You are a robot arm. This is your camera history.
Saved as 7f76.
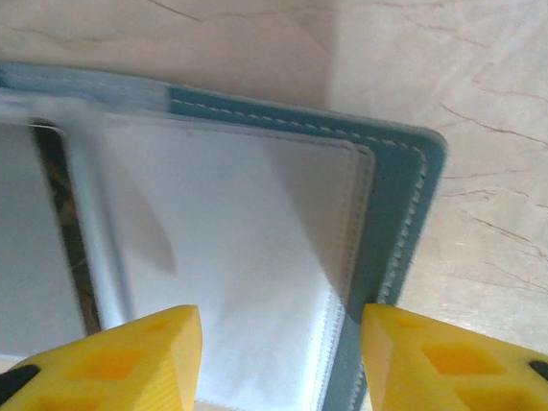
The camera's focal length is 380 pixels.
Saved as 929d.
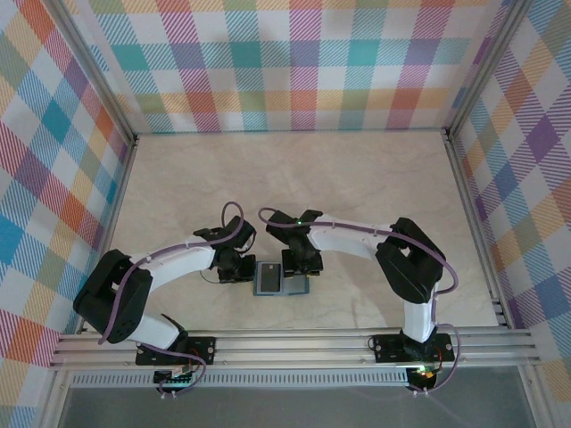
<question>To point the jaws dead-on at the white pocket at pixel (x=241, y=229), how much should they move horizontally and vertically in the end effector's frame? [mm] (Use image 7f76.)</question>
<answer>10 millimetres left, then 17 millimetres up</answer>
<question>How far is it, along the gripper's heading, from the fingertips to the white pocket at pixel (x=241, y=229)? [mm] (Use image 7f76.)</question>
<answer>16 millimetres</answer>
